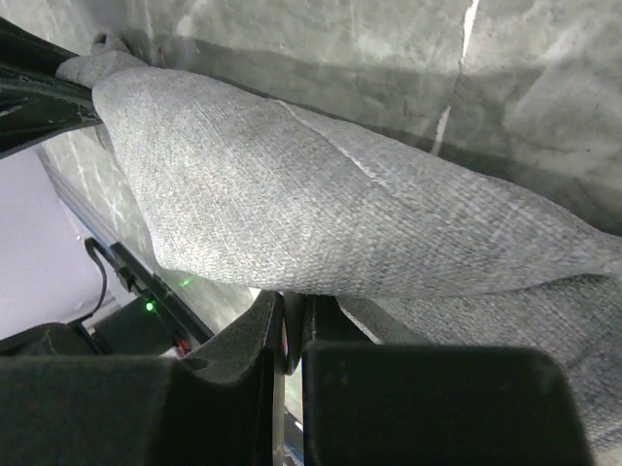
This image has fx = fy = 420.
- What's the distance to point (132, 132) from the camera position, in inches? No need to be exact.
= 6
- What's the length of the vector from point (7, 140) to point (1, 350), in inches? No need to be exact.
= 9
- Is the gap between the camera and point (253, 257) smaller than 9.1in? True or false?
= True
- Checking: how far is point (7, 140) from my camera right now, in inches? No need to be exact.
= 8
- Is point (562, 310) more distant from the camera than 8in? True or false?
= False
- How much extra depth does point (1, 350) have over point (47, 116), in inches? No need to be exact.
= 6
